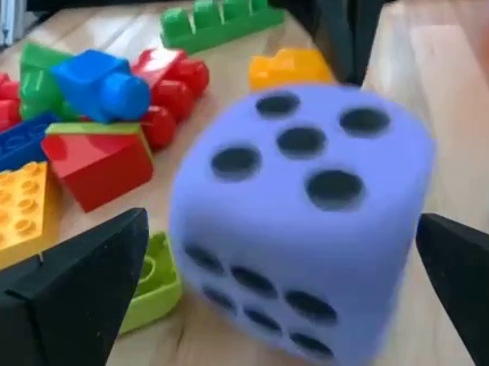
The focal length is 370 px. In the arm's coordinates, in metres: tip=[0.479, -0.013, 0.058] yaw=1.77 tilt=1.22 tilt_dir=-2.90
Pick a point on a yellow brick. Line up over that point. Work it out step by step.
Yellow brick: pixel (23, 214)
Going straight down, the gripper lands at: (285, 225)
Error right in the image ≈ -0.141 m
Error up in the image ≈ 0.063 m
Image right, in the arm's axes = (cos(yaw), sin(yaw)) = (cos(1.77), sin(1.77)) = (-0.198, 0.980)
Image up, in the arm's axes = (-sin(yaw), cos(yaw)) = (-0.980, -0.198)
Move = error right × image right + error up × image up = -0.141 × (-0.198, 0.980) + 0.063 × (-0.980, -0.198) = (-0.034, -0.151) m
Goal = tip + move = (0.479, -0.013) + (-0.034, -0.151) = (0.445, -0.164) m
Length of the move = √((-0.034)² + (-0.151)²) = 0.155 m
Lined up before moving (within 0.02 m)? 0.155 ≥ 0.02, so no
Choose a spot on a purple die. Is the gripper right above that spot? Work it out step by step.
Purple die: pixel (300, 184)
Going straight down, the gripper lands at: (285, 225)
Error right in the image ≈ 0.005 m
Error up in the image ≈ 0.006 m
Image right, in the arm's axes = (cos(yaw), sin(yaw)) = (cos(1.77), sin(1.77)) = (-0.198, 0.980)
Image up, in the arm's axes = (-sin(yaw), cos(yaw)) = (-0.980, -0.198)
Move = error right × image right + error up × image up = 0.005 × (-0.198, 0.980) + 0.006 × (-0.980, -0.198) = (-0.007, 0.004) m
Goal = tip + move = (0.479, -0.013) + (-0.007, 0.004) = (0.472, -0.009) m
Length of the move = √((-0.007)² + 0.004²) = 0.008 m
Lined up (within 0.02 m)? 0.008 < 0.02, so yes
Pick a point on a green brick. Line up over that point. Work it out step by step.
Green brick: pixel (250, 15)
Going straight down, the gripper lands at: (285, 225)
Error right in the image ≈ -0.015 m
Error up in the image ≈ 0.304 m
Image right, in the arm's axes = (cos(yaw), sin(yaw)) = (cos(1.77), sin(1.77)) = (-0.198, 0.980)
Image up, in the arm's axes = (-sin(yaw), cos(yaw)) = (-0.980, -0.198)
Move = error right × image right + error up × image up = -0.015 × (-0.198, 0.980) + 0.304 × (-0.980, -0.198) = (-0.295, -0.075) m
Goal = tip + move = (0.479, -0.013) + (-0.295, -0.075) = (0.184, -0.088) m
Length of the move = √((-0.295)² + (-0.075)²) = 0.304 m
Lined up before moving (within 0.02 m)? 0.304 ≥ 0.02, so no
